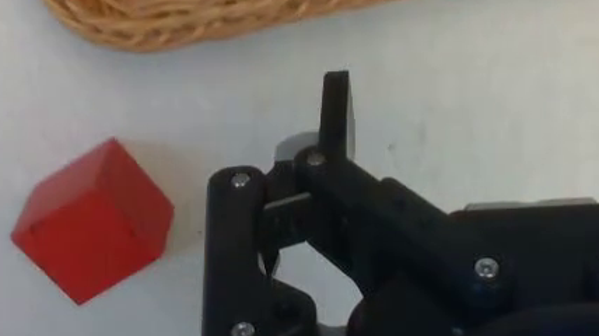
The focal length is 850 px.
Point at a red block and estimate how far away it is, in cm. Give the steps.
Position in the image: (93, 220)
Edges: (42, 270), (149, 176)
Span in pixels = √((149 − 42)² + (270 − 176)²) = 142 px
Physical span ≈ 6.7 cm
Depth = focal length × physical span ÷ span in pixels = 850 × 6.7 ÷ 142 = 40.1 cm
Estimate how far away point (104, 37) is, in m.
0.336
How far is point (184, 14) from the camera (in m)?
0.337
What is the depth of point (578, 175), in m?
0.452
